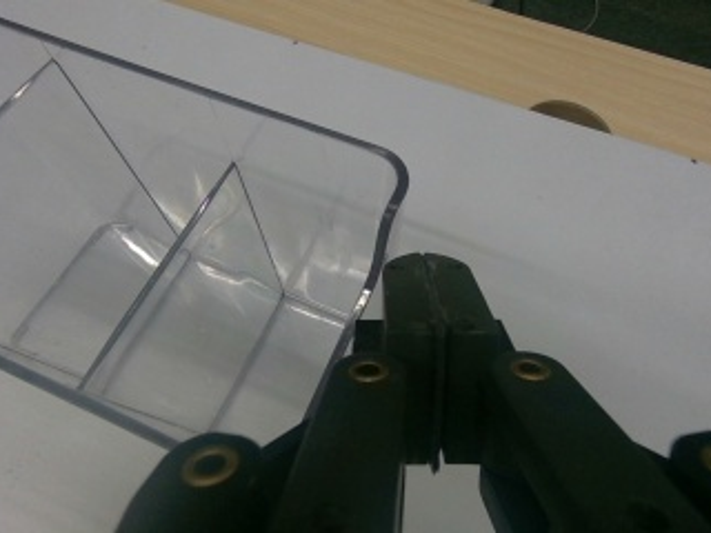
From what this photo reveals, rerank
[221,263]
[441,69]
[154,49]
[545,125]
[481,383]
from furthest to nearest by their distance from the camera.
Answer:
[441,69] → [154,49] → [545,125] → [221,263] → [481,383]

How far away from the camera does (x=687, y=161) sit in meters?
0.213

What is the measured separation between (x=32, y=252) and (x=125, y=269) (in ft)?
0.132

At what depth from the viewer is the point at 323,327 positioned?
18.3 centimetres

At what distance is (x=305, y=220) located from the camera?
8.00 inches

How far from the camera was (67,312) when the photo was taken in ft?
0.616

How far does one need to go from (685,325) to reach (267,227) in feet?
0.557

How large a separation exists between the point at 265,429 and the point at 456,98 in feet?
0.567

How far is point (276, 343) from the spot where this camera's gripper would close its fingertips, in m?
0.084

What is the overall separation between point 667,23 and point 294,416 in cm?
149.1

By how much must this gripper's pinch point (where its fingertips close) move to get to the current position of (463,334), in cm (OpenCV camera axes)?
(0.3, 0.4, -3.5)

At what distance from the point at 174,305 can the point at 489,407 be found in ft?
0.478

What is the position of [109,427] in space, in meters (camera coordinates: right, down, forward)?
(-0.084, 0.055, 0.169)

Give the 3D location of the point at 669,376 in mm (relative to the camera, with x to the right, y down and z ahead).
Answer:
(116, 41, 171)

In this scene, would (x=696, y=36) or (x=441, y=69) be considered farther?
(x=696, y=36)

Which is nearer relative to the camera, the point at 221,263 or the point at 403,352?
the point at 403,352

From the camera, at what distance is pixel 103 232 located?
204 millimetres

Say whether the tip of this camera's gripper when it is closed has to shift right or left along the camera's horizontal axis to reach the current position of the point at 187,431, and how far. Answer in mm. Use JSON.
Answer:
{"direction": "left", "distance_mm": 71}

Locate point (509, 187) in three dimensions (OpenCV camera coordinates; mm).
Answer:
(68, -35, 210)

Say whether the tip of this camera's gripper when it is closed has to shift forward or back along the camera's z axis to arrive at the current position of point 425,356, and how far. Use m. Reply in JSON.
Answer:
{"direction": "back", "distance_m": 0.032}

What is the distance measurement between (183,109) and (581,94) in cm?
21.3

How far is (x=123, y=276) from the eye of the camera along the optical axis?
0.194 metres

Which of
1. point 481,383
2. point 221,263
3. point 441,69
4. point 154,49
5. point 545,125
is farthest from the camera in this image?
point 441,69

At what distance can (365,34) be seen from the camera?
0.951ft

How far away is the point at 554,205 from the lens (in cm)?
20.5

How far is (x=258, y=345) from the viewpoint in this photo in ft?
0.589
